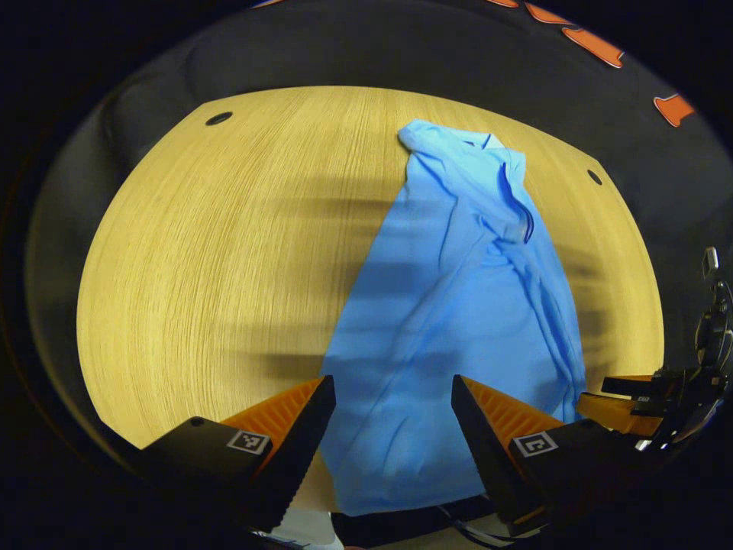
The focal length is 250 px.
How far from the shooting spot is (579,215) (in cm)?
28.4

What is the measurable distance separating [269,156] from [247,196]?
0.085 meters

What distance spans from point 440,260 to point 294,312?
14.9 cm

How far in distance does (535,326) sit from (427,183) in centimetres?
23.0

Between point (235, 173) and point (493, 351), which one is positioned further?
point (235, 173)

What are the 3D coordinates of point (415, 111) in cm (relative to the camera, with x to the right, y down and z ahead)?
(8.4, -36.7, 37.1)

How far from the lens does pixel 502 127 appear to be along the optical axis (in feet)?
1.233

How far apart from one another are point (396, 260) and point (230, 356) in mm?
192

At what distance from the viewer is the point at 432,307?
0.213 meters

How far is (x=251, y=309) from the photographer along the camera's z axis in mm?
210

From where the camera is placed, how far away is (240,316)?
0.206 meters

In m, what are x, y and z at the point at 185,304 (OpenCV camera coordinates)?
(-0.194, 0.033, 0.205)

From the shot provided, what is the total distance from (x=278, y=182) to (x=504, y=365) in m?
0.342

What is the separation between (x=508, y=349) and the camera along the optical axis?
0.203 meters

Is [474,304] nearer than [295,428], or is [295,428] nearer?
[295,428]

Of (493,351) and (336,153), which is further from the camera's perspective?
(336,153)

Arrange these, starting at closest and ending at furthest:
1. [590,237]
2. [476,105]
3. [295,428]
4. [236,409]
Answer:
1. [295,428]
2. [236,409]
3. [590,237]
4. [476,105]

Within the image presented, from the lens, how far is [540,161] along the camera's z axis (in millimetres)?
324

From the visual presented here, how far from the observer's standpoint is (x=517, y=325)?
0.212 metres

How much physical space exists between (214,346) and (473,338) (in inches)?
9.75

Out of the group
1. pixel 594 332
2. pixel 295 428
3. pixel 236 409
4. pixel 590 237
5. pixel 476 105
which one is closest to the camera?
pixel 295 428

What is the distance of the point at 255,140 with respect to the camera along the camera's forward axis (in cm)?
30.2

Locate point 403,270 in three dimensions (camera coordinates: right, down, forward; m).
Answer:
(0.035, -0.005, 0.229)
